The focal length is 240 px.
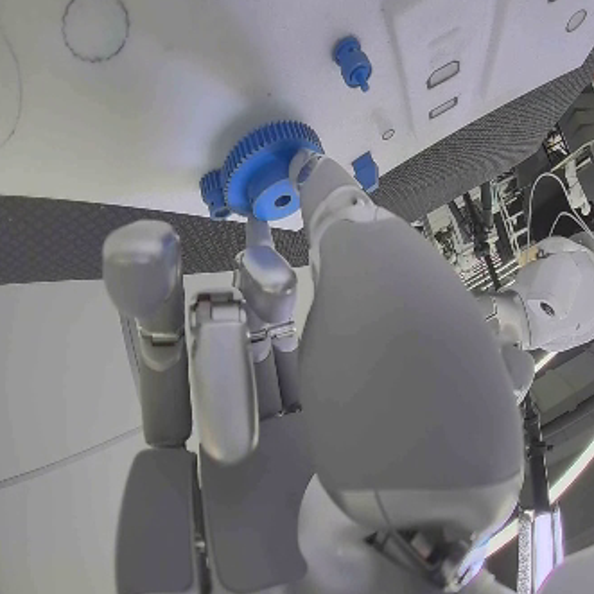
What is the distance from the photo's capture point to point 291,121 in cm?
12.7

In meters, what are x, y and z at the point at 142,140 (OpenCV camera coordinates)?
(-0.080, -0.061, 0.100)

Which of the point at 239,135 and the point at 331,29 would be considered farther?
the point at 239,135

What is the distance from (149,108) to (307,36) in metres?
0.075

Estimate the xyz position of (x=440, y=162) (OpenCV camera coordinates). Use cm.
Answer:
(18.7, -14.0, 26.1)

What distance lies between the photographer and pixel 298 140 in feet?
0.413

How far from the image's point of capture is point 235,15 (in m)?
0.063

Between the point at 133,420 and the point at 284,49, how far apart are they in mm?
1074

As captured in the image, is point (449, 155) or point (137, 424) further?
point (137, 424)

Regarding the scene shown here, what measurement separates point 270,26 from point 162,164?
8.8 centimetres

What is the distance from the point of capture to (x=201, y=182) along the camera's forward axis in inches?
5.88

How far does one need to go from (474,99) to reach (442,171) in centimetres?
16.3

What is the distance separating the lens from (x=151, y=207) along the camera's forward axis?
15.7 cm

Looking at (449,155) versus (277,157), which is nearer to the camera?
(277,157)

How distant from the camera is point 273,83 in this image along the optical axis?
0.325 ft

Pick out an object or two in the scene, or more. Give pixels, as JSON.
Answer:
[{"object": "gear", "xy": [270, 171]}]

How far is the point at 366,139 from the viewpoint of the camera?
16.9 cm

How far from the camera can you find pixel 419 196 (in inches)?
14.42
